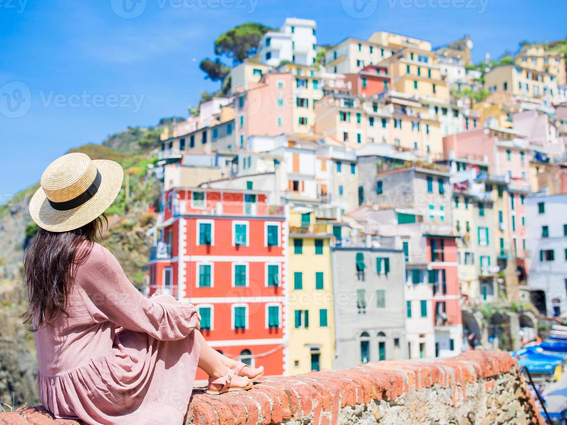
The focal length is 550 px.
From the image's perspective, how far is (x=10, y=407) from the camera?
13.0ft

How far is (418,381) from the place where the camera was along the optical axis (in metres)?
5.14

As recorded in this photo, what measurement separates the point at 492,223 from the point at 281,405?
154 ft

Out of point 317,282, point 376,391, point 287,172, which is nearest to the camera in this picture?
point 376,391

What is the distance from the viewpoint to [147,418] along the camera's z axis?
3.10 m

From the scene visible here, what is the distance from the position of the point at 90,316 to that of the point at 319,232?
27363 millimetres

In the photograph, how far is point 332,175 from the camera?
4473 cm

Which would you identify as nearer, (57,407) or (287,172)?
(57,407)

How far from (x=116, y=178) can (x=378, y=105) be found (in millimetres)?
53297

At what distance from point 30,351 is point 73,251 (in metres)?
41.8

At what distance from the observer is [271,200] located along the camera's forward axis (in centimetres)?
3612

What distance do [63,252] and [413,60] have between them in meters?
68.2

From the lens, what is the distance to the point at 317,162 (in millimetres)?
44400

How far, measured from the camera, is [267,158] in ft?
133

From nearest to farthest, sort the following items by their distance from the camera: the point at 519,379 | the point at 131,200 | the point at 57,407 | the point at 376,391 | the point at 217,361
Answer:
the point at 57,407, the point at 217,361, the point at 376,391, the point at 519,379, the point at 131,200

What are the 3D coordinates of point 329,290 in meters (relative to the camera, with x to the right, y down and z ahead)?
(2.52, 4.26, 29.88)

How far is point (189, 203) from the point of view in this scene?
27327mm

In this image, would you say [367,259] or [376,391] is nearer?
[376,391]

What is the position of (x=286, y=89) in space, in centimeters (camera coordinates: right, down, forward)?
(34, -1208, 5383)

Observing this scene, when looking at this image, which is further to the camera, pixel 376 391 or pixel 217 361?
pixel 376 391

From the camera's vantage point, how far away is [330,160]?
45014 mm

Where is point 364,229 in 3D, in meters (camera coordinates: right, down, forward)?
(5.34, 1.13, 36.20)

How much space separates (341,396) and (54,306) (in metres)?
2.41
